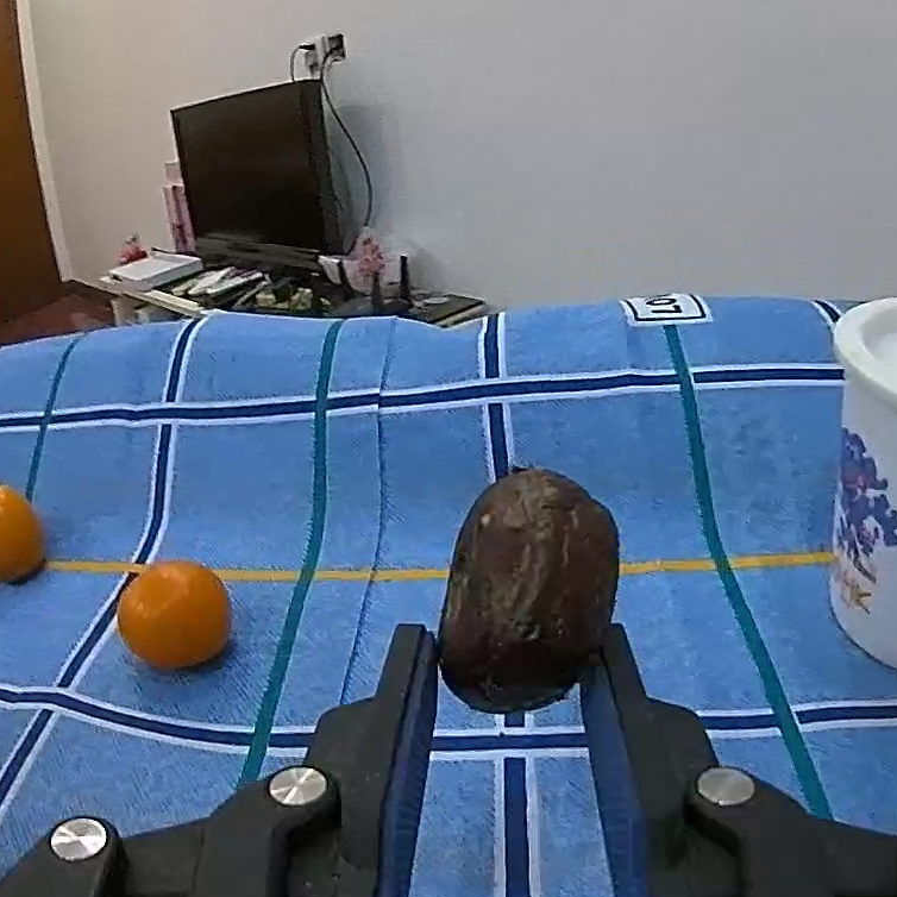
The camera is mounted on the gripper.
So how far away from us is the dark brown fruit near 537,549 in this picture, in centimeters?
About 10.5 centimeters.
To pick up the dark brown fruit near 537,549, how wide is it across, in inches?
About 1.0 inches.
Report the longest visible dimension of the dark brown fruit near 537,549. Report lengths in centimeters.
About 3.7 centimeters.
